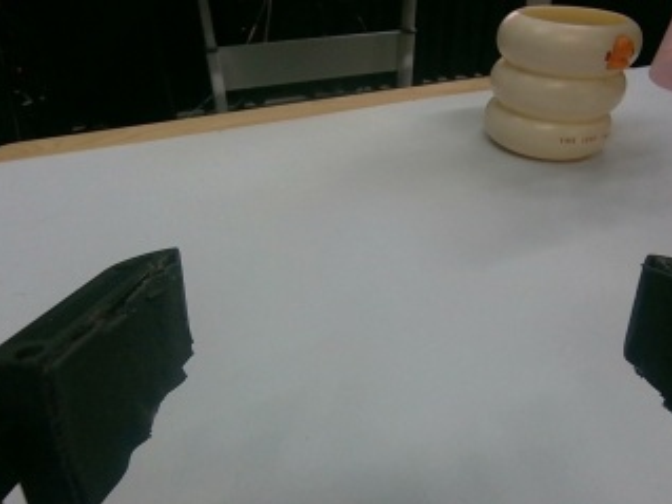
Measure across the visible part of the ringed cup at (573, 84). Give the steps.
True size ~ 9.9 cm
Edge pixels: (491, 71), (624, 93)
Apparent size = sqrt((624 - 491)**2 + (93 - 71)**2) = 135 px
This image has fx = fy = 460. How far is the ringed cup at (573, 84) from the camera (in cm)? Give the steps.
Distance = focal length * true size / apparent size = 460 * 9.9 / 135 = 33.7 cm
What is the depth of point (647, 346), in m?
0.086
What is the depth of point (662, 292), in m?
0.082
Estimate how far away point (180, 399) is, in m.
0.187
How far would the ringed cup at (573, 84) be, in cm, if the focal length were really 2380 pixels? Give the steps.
Distance = focal length * true size / apparent size = 2380 * 9.9 / 135 = 174.5 cm
